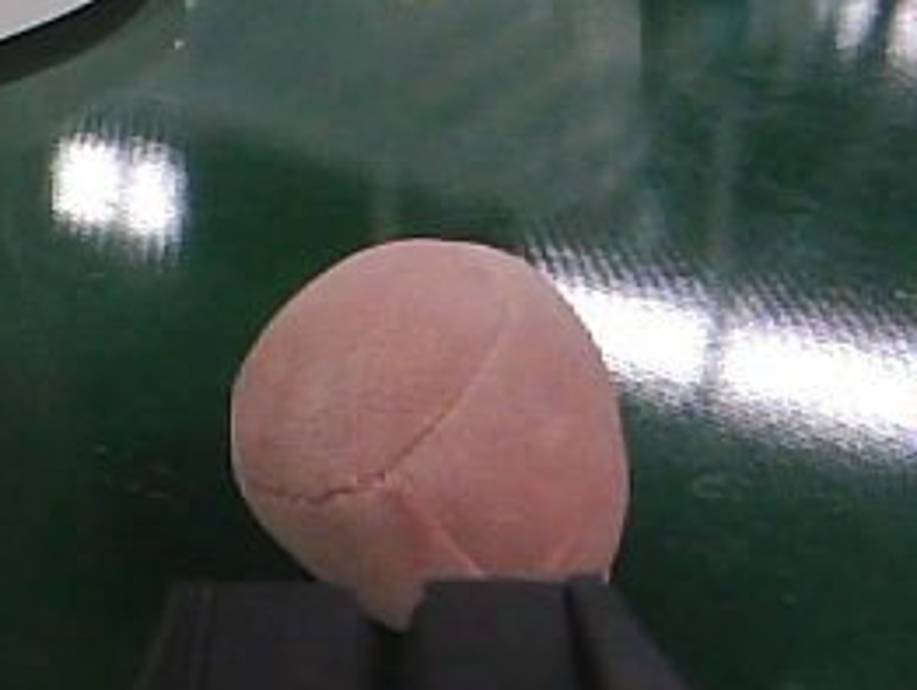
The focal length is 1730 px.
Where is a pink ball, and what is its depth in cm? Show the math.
Position in the image: (428, 429)
Edge pixels: (237, 471), (615, 381)
Size in the image = sqrt((615 - 237)**2 + (471 - 381)**2) = 389 px
Physical size ~ 7.7 cm
Depth = focal length * physical size / size in the image = 1730 * 7.7 / 389 = 34.2 cm
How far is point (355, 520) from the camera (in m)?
0.321
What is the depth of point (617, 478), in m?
0.344
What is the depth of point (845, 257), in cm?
51.6
